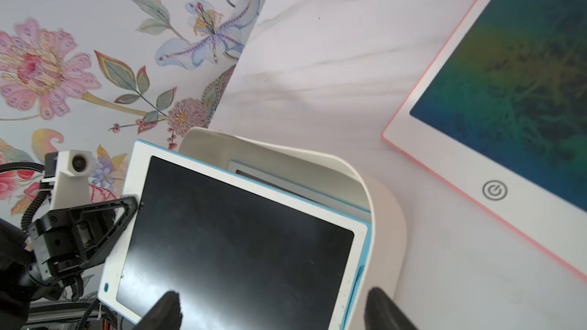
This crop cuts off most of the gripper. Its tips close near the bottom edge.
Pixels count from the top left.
fingers to the tablet at <258, 255> forward along the gripper's axis: 0.113 metres
the tablet at <258, 255> horizontal side vs hand: Left
